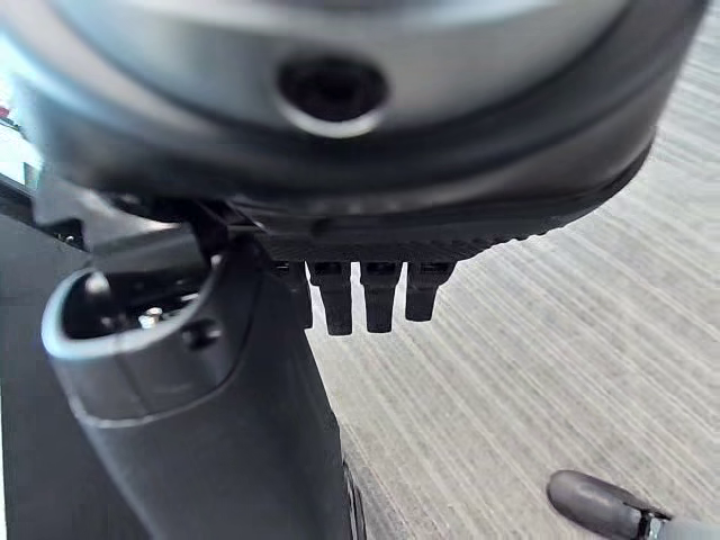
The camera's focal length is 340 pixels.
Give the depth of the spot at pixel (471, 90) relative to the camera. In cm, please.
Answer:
About 4.6 centimetres
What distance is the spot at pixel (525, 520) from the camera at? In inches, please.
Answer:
About 19.3 inches
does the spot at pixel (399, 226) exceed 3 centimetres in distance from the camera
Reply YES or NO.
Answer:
YES
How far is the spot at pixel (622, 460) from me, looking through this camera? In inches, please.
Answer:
About 19.0 inches
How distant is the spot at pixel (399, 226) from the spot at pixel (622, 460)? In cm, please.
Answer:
About 61.8 centimetres
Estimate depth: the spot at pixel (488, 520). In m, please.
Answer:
About 0.506 metres
